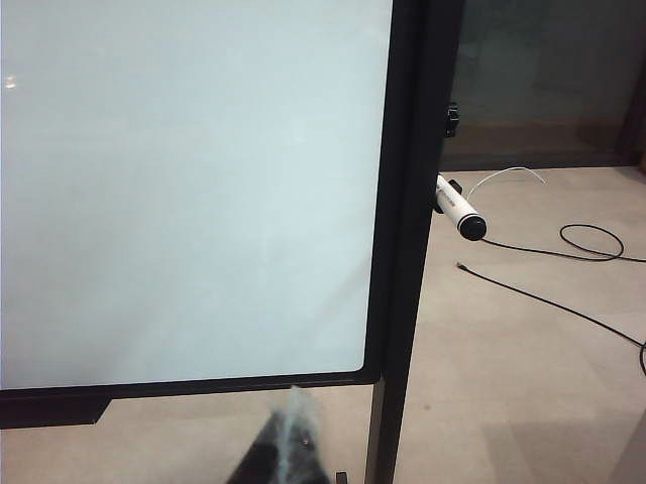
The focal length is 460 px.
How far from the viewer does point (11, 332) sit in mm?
349

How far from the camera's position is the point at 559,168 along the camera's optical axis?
253.7 cm

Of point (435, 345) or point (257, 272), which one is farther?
point (435, 345)

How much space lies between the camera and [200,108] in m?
0.276

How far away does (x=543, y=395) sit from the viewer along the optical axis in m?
1.183

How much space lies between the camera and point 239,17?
0.827 feet

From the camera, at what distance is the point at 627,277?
164.4cm

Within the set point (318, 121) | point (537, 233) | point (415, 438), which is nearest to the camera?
point (318, 121)

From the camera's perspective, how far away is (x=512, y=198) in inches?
86.93

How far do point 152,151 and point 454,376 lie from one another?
1132 millimetres

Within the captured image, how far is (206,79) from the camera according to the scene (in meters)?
0.267

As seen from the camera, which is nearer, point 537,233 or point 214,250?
point 214,250

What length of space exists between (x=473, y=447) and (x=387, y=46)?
1.027 metres

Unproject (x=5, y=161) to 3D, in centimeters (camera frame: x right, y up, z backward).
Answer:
(-19.9, 4.9, -28.4)

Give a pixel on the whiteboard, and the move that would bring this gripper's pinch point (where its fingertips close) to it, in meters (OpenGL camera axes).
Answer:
(192, 193), offset (-0.081, 0.069, -0.207)

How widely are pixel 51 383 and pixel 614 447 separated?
1167mm

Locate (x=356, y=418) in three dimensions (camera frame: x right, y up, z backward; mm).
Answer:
(70, -444, -1143)

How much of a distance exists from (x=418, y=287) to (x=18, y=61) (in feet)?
0.942
